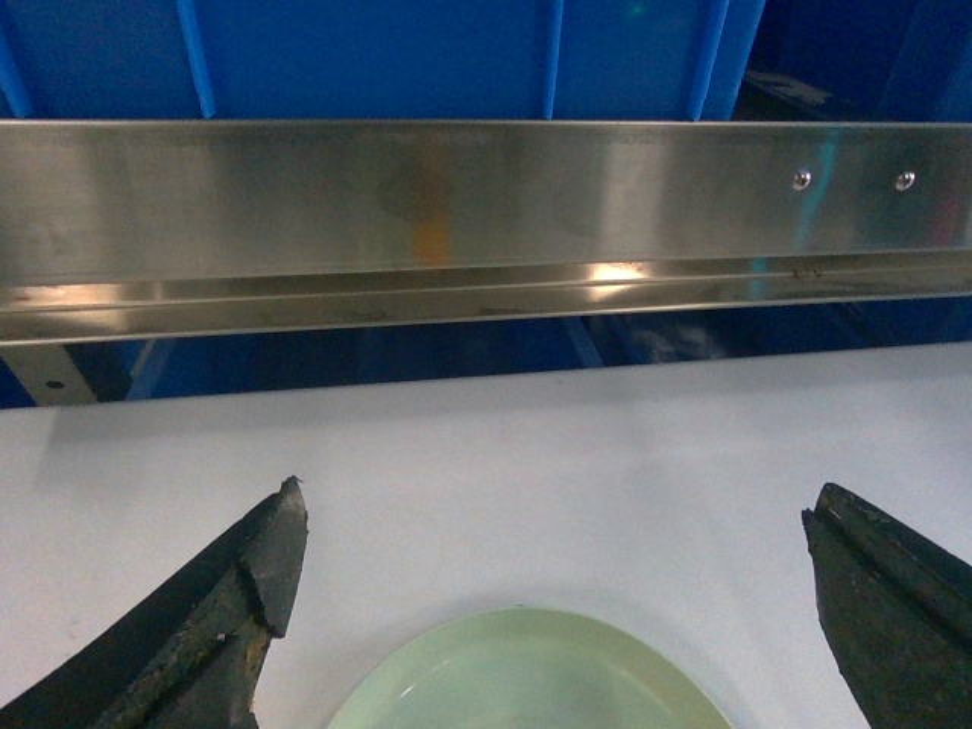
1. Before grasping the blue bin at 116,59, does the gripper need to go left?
yes
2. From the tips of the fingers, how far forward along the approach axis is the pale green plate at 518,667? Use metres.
0.092
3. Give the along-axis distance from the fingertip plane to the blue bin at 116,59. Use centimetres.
17.4
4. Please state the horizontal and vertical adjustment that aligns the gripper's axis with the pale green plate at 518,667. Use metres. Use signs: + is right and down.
0.001, 0.173
